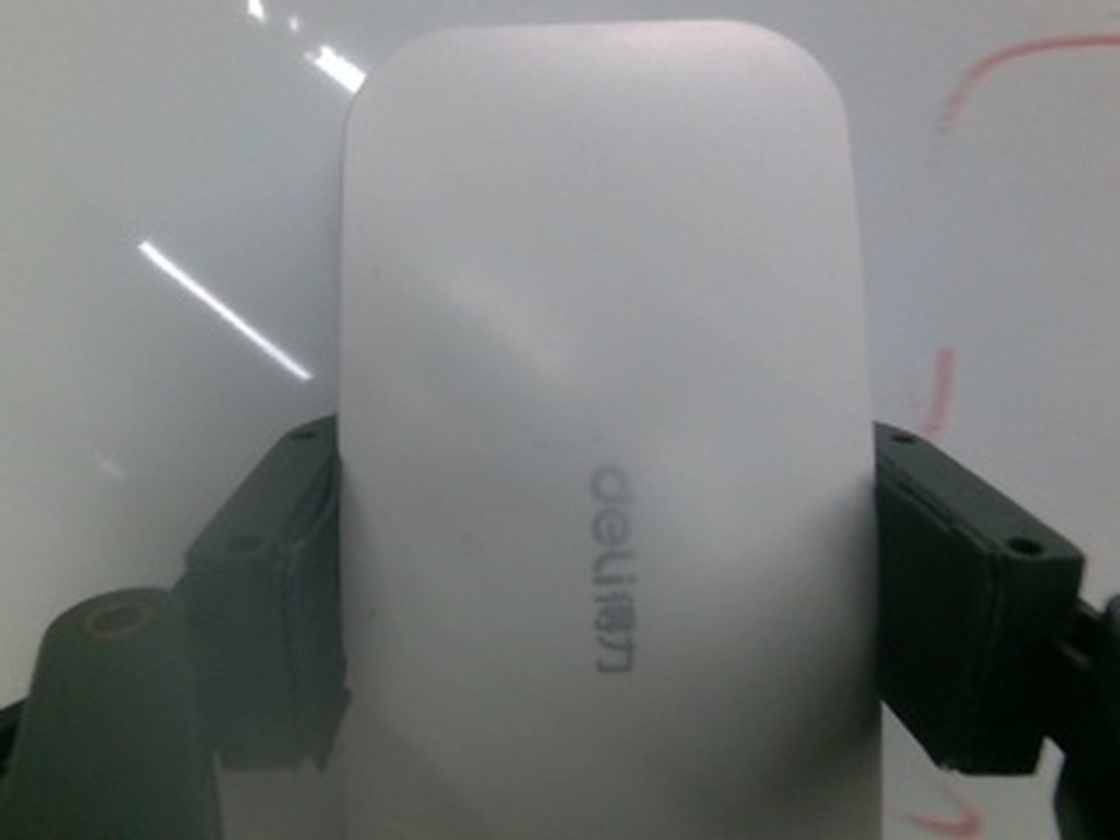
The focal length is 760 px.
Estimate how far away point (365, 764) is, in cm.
8.3
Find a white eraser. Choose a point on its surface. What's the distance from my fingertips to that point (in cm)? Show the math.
Where the fingertips would meet: at (583, 463), depth ≈ 11.2 cm
White eraser: at (610, 509), depth ≈ 8.3 cm
Ahead = object depth - fingertip depth = 8.3 - 11.2 = -2.9 cm
Right of the fingertips ≈ 0.1 cm
Down from the fingertips ≈ 0.3 cm
Straight-line distance = √(ahead² + right² + down²) = √((-2.9)² + 0.1² + 0.3²) = 2.9 cm
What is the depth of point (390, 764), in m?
0.083
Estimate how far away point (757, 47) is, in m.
0.088
